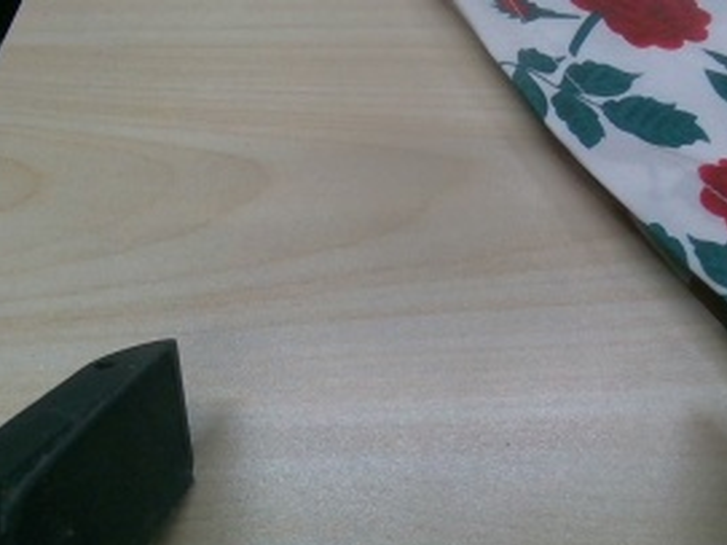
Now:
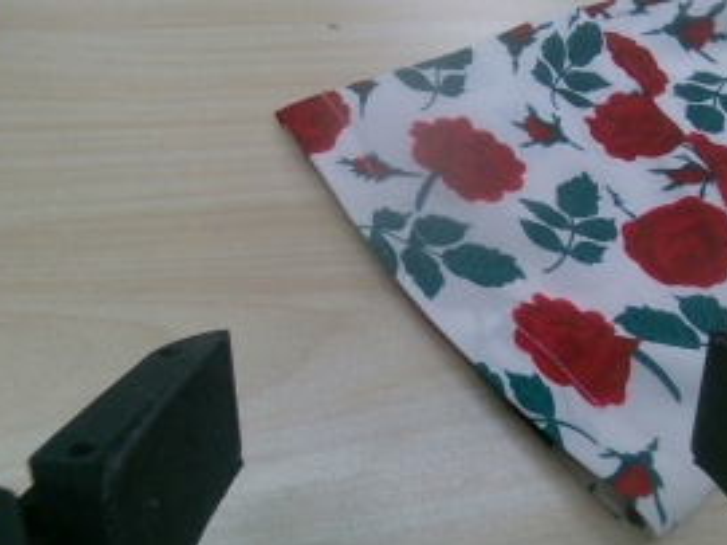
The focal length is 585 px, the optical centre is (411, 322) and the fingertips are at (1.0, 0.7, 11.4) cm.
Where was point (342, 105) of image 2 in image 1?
out of view
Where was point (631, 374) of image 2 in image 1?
out of view
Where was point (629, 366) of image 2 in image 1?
out of view
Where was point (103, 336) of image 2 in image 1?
[189, 165]
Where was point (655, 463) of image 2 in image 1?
out of view
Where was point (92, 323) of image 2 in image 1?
[179, 151]
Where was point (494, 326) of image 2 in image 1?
[674, 183]
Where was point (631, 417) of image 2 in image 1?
out of view
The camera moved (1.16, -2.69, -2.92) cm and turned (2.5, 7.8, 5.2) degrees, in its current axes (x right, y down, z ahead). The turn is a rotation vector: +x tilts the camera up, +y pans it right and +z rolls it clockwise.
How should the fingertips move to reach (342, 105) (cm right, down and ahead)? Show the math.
Match in image 1: out of view, so can't triangulate
Depth by eye ≈ 19.2 cm
Right of the camera = (x - centre x) × depth / focal length = (342 - 411) × 19.2 / 585 = -2.3 cm
Down from the camera = (y - centre y) × depth / focal length = (105 - 322) × 19.2 / 585 = -7.1 cm
Offset = (right, down, depth) - fingertips = (-2.3, -7.1, 19.2) - (1.0, 0.7, 11.4) = (-3.3, -7.8, 7.8) cm
Between the fingers? no
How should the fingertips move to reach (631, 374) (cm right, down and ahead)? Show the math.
Match in image 1: out of view, so can't triangulate
Depth by eye ≈ 14.3 cm
Right of the camera = (x - centre x) × depth / focal length = (631 - 411) × 14.3 / 585 = 5.4 cm
Down from the camera = (y - centre y) × depth / focal length = (374 - 322) × 14.3 / 585 = 1.3 cm
Offset = (right, down, depth) - fingertips = (5.4, 1.3, 14.3) - (1.0, 0.7, 11.4) = (4.4, 0.6, 2.9) cm
Between the fingers? no
